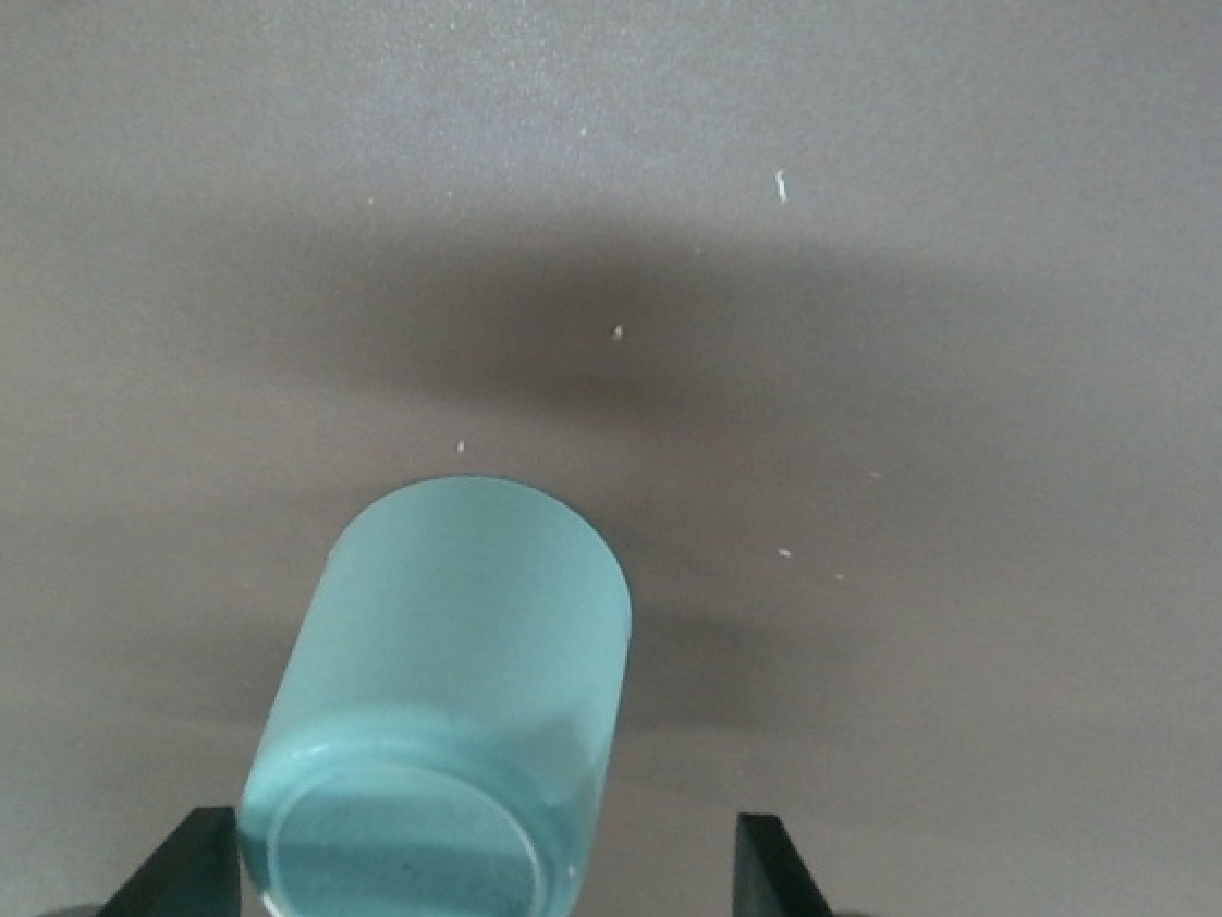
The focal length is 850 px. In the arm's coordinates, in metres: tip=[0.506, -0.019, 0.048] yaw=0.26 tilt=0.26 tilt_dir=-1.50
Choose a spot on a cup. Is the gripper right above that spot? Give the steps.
Cup: at (447, 752)
Spot straight below the gripper: (494, 832)
Offset right in the picture ~ -0.002 m
Offset up in the picture ~ 0.043 m
Picture right, in the arm's axes = (cos(yaw), sin(yaw)) = (cos(0.26), sin(0.26)) = (0.966, 0.257)
Picture up, in the arm's axes = (-sin(yaw), cos(yaw)) = (-0.257, 0.966)
Move = offset right * picture right + offset up * picture up = -0.002 * (0.966, 0.257) + 0.043 * (-0.257, 0.966) = (-0.013, 0.041) m
Goal = tip + move = (0.506, -0.019) + (-0.013, 0.041) = (0.493, 0.022) m
Distance to move = sqrt((-0.013)**2 + 0.041**2) = 0.043 m
Lined up (within 0.02 m)? 0.043 >= 0.02, so no
